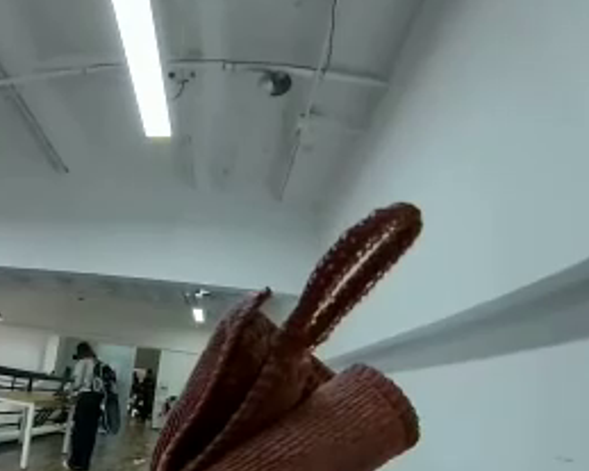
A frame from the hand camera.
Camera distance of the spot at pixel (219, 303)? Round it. 437 cm
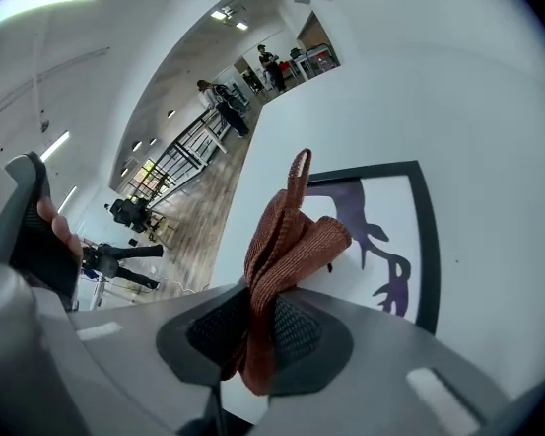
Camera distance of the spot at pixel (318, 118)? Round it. 33 cm
